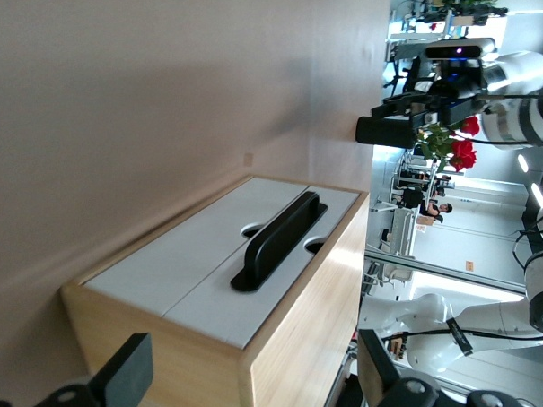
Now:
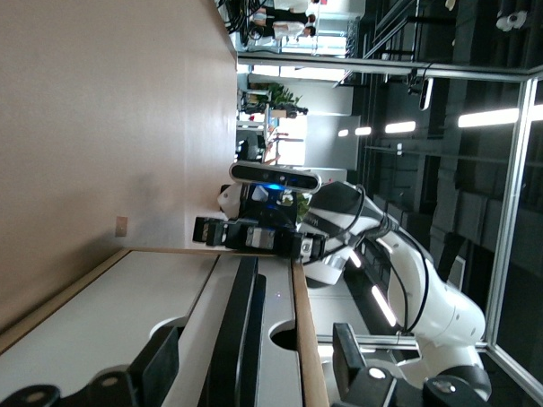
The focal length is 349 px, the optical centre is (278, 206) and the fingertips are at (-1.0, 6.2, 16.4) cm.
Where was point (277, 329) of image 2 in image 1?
[313, 241]
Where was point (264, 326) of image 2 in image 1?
[304, 238]
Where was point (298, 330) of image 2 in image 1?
[324, 243]
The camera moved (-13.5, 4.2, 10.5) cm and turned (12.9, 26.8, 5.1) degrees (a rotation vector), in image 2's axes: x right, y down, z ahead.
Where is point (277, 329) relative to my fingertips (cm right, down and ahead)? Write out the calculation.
Match in image 1: (313, 241)
Lens distortion: small
With the camera's turn undone = (313, 241) rotated by (-12.9, -26.8, -5.1) degrees = (148, 334)
Disparity in x = 148 - 277 = -129 px
Pixels from centre = 148 - 278 = -130 px
Depth = (focal length * move right - pixels from centre * move ahead) / disparity = (349 * (-13.5) - (-130) * 10.5) / (-129) = (-4711.5 - (-1365)) / (-129) = -3346.5 / (-129) = 25.9 cm
Right of the camera = (x - centre x) * depth / focal length = (277 - 278) * 25.9 / 349 = -0.1 cm
Down from the camera = (y - centre y) * depth / focal length = (329 - 206) * 25.9 / 349 = 9.1 cm
From the fingertips = (right, down, depth) - fingertips = (-0.1, 9.1, 25.9) - (-1.0, 6.2, 16.4) = (0.9, 2.9, 9.5) cm
Is that point where the fingertips would close? no
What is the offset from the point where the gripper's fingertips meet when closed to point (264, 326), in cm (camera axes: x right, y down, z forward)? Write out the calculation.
Match in image 1: (304, 238)
Lens distortion: small
With the camera's turn undone = (304, 238) rotated by (-12.9, -26.8, -5.1) degrees = (137, 333)
Disparity in x = 137 - 264 = -127 px
Pixels from centre = 137 - 278 = -141 px
Depth = (focal length * move right - pixels from centre * move ahead) / disparity = (349 * (-13.5) - (-141) * 10.5) / (-127) = (-4711.5 - (-1480.5)) / (-127) = -3231 / (-127) = 25.4 cm
Right of the camera = (x - centre x) * depth / focal length = (264 - 278) * 25.4 / 349 = -1.0 cm
Down from the camera = (y - centre y) * depth / focal length = (326 - 206) * 25.4 / 349 = 8.7 cm
From the fingertips = (right, down, depth) - fingertips = (-1.0, 8.7, 25.4) - (-1.0, 6.2, 16.4) = (0.0, 2.5, 9.0) cm
Is that point where the fingertips would close? no
